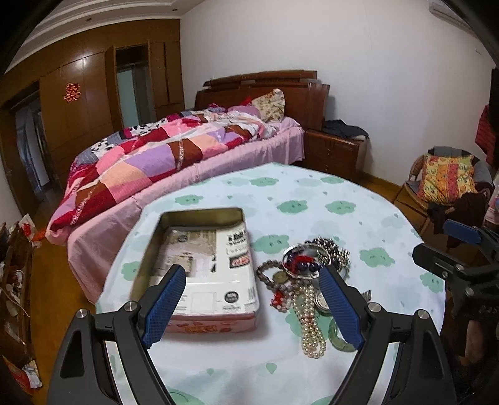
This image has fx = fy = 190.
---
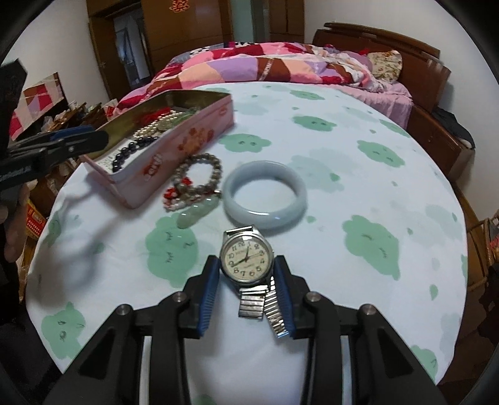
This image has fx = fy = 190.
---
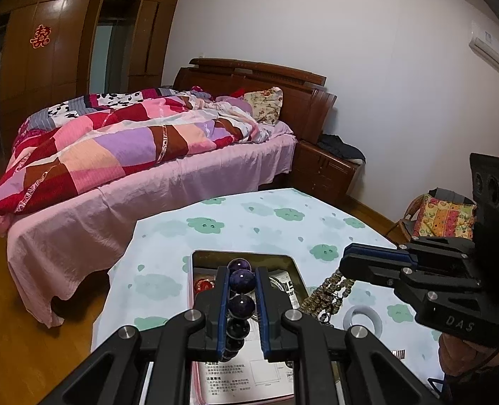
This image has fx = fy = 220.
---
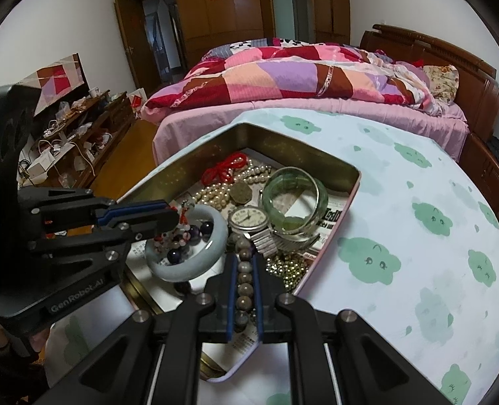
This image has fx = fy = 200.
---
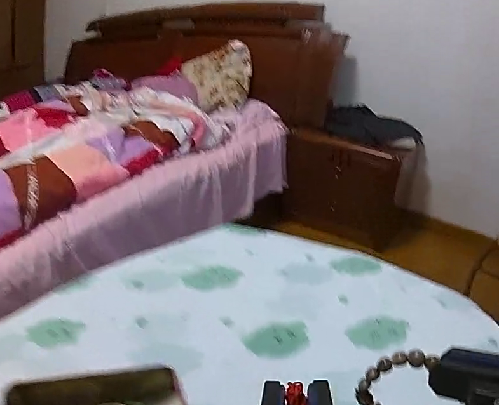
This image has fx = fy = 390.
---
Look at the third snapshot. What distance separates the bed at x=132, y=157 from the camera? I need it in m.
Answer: 0.75 metres.
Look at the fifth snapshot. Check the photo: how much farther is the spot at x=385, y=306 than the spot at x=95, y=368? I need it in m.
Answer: 0.09 metres.
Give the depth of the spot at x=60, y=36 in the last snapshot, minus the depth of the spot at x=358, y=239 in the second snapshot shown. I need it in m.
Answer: 2.79 metres.
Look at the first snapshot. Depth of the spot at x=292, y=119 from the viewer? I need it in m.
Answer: 1.68 metres.
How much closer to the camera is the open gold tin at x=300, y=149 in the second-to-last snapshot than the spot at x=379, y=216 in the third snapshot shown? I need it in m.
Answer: 1.62 metres.
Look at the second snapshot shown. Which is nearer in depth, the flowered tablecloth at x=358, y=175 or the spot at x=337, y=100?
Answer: The flowered tablecloth at x=358, y=175.
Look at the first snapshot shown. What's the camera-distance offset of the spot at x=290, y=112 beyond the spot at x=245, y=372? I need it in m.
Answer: 1.54 metres.
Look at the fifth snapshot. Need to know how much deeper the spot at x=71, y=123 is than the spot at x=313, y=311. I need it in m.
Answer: 0.89 metres.
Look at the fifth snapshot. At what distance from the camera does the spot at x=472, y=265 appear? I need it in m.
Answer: 1.64 metres.
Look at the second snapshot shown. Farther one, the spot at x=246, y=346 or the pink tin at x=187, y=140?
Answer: The pink tin at x=187, y=140.
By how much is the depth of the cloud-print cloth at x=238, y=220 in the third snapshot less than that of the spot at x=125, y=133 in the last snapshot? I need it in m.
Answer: 0.88 metres.
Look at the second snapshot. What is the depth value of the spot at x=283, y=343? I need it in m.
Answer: 0.09 metres.
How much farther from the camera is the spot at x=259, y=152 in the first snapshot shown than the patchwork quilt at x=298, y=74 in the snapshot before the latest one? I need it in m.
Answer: 0.55 metres.
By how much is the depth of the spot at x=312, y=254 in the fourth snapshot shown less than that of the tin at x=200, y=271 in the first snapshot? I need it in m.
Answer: 0.12 metres.
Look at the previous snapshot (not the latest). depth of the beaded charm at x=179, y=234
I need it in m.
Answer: 0.16 metres.
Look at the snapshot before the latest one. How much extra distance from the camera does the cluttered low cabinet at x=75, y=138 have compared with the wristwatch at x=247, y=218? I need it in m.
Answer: 0.88 metres.
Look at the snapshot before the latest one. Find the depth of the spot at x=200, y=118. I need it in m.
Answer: 0.73 metres.
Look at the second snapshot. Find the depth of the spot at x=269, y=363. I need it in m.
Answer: 0.09 metres.
